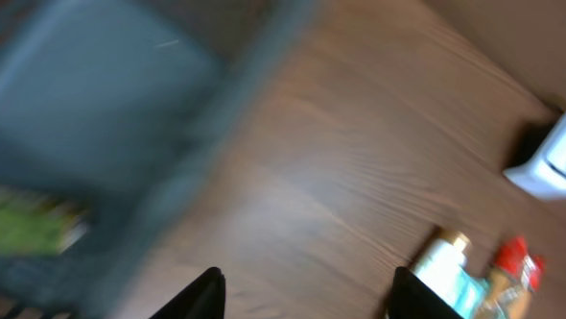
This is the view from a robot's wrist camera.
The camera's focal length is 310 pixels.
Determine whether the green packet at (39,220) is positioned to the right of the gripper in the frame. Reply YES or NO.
NO
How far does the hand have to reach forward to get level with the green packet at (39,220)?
18.5 centimeters
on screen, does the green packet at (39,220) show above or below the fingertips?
above
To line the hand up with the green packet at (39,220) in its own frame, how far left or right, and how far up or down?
26.3 centimeters to the left / 10.6 centimeters down
